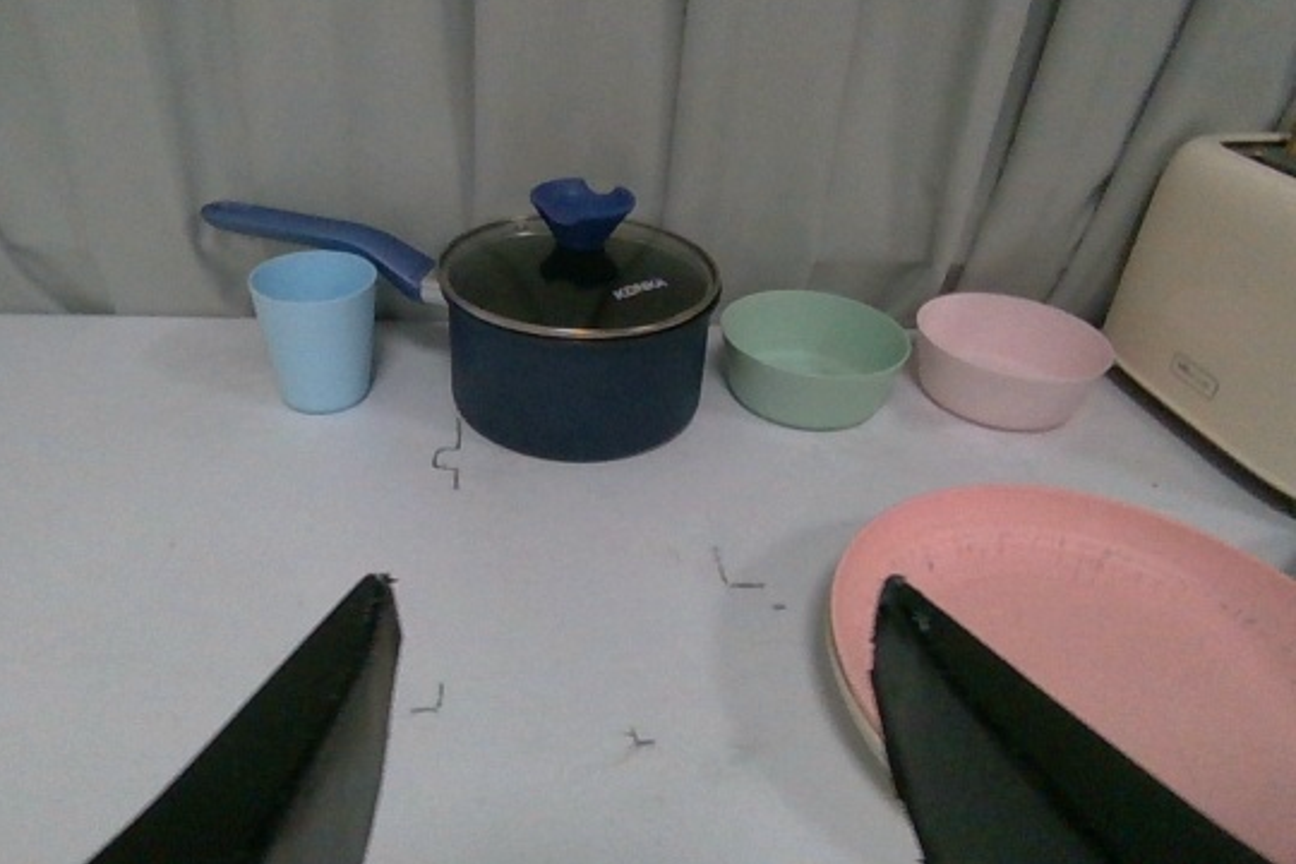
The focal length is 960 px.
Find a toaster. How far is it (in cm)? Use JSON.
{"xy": [1203, 313], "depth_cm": 58.0}
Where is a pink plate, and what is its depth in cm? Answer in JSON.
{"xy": [1155, 630], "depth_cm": 44.1}
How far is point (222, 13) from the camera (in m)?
0.567
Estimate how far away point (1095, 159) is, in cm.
62.5
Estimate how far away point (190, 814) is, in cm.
6.7
